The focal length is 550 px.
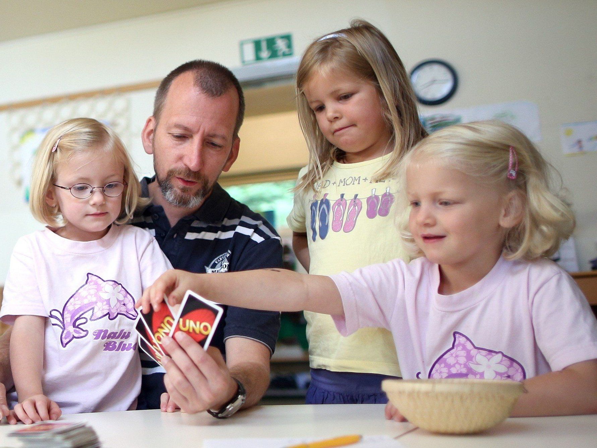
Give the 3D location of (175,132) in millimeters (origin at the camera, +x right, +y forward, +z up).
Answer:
(-372, 1664, 277)

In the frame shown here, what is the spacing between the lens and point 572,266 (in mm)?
3256

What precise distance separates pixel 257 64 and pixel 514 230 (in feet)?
9.60

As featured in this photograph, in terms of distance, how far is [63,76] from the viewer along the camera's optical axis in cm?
421

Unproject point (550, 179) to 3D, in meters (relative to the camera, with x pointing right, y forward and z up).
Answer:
(0.61, 1.34, 0.11)

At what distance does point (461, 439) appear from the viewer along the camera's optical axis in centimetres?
83

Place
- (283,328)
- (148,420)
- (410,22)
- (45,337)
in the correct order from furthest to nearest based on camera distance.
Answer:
(283,328), (410,22), (45,337), (148,420)

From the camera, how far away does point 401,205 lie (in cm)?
135

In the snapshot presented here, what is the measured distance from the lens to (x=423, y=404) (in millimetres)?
817

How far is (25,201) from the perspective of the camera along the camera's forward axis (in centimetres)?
420

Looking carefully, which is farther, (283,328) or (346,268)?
(283,328)

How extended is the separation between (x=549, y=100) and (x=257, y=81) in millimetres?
1914

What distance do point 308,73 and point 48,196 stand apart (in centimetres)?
81

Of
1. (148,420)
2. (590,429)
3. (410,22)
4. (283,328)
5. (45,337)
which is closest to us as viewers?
(590,429)

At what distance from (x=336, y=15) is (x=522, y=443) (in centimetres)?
335

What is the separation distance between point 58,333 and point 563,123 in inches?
122

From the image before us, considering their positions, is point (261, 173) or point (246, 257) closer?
point (246, 257)

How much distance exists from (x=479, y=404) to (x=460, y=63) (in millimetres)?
3091

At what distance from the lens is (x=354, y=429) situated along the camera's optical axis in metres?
0.92

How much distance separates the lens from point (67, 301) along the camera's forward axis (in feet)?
4.68

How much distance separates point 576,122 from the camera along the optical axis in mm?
3348

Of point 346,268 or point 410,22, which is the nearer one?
point 346,268

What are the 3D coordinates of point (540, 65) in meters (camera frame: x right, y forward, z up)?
(1.49, 3.40, 0.98)
